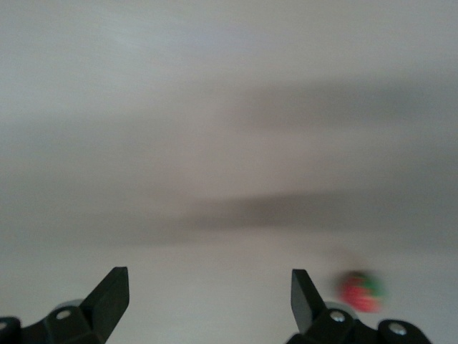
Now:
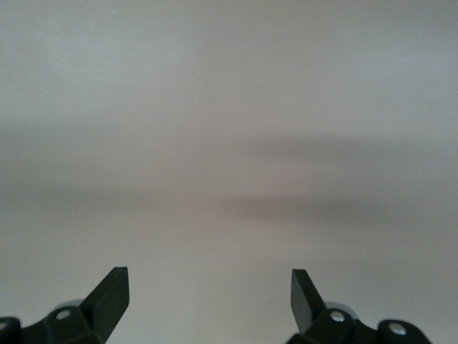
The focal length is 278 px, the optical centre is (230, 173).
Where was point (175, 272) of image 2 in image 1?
hidden
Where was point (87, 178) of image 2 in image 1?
[150, 193]
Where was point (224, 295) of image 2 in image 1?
out of view
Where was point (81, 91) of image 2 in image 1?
[120, 47]
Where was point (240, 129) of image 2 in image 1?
[417, 71]
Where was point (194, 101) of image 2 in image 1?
[325, 30]
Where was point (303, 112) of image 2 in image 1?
out of view
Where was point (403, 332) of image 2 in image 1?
on the gripper
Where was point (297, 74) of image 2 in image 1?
out of view
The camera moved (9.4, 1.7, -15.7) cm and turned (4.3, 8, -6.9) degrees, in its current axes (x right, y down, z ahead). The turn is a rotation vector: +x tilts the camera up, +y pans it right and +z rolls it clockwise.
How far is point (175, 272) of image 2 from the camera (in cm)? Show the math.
Same point in image 1: hidden, so can't triangulate
Depth by eye ≈ 42.9 cm
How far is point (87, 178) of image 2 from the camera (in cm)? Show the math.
Same point in image 1: (150, 193)
Lens distortion: small
Without the rotation = (150, 193) rotated by (-4.3, -8, 6.9) degrees = (102, 203)
Parallax in y = 203 - 178 = 25 px
Pixels from centre = 203 - 173 = 30 px
Depth = (focal length × move down - pixels from centre × move ahead) / parallax = (278 × 1.7 - 30 × (-15.7)) / 25 = (472.6 - (-471)) / 25 = 943.6 / 25 = 37.7 cm
